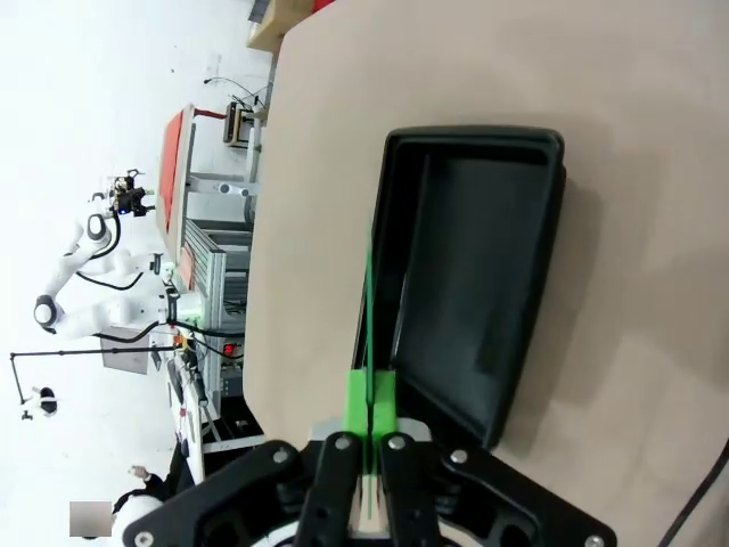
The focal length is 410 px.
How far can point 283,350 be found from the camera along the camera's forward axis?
0.505 meters

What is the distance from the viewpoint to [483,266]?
23.9 cm

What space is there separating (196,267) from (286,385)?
4.564 feet

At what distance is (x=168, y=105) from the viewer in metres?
2.562

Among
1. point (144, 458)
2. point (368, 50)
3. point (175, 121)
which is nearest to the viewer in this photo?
point (368, 50)

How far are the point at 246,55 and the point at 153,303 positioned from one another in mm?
2239

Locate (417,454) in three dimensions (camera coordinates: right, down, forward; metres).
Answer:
(0.014, 0.044, 0.100)

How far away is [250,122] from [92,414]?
8.328 ft

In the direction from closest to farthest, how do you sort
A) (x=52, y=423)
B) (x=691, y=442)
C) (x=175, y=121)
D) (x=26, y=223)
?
(x=691, y=442), (x=175, y=121), (x=26, y=223), (x=52, y=423)

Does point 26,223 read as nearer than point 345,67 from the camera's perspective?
No

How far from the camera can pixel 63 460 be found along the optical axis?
8.036ft

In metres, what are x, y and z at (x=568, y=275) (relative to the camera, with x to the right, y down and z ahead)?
(0.105, -0.005, 0.192)

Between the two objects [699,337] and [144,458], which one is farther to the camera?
[144,458]

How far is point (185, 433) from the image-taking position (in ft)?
6.231

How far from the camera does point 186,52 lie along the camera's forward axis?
2.493 metres

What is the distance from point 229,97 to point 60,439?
118.73 inches

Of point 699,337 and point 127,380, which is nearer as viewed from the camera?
point 699,337

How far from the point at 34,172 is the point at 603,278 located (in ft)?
10.663

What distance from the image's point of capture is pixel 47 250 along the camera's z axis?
233.4 centimetres

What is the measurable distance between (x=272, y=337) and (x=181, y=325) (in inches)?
44.80

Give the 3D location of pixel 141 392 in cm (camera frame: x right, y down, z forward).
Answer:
(-169.8, 82.3, 271.5)

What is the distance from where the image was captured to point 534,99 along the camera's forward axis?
0.204m

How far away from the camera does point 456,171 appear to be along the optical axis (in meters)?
0.255
